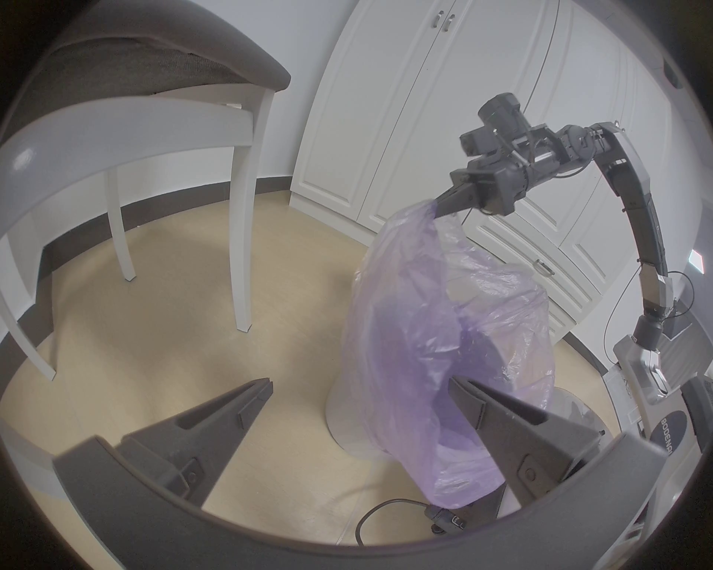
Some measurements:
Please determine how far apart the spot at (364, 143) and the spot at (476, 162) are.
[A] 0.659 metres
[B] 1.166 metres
A
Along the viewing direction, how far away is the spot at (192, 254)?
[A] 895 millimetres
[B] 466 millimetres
B
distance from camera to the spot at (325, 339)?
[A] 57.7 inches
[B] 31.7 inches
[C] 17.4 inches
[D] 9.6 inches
C
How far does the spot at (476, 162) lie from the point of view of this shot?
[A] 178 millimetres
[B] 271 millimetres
A
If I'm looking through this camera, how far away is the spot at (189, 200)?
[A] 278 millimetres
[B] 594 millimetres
B
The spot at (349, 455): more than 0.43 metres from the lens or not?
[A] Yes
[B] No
B
